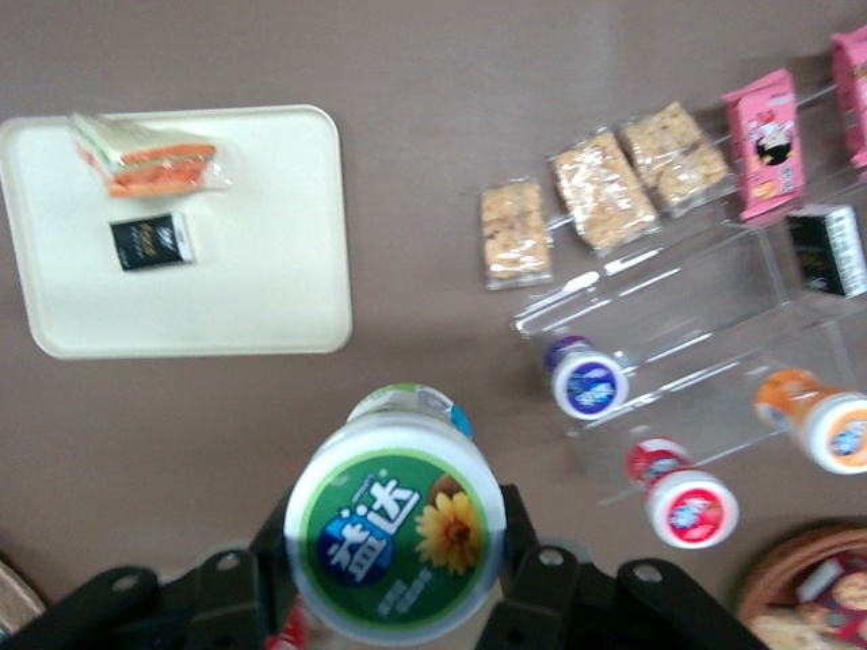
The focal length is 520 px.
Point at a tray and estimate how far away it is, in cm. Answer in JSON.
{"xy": [263, 290], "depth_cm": 58.7}
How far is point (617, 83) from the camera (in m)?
0.529
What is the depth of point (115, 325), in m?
0.604
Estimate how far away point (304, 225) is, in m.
0.571
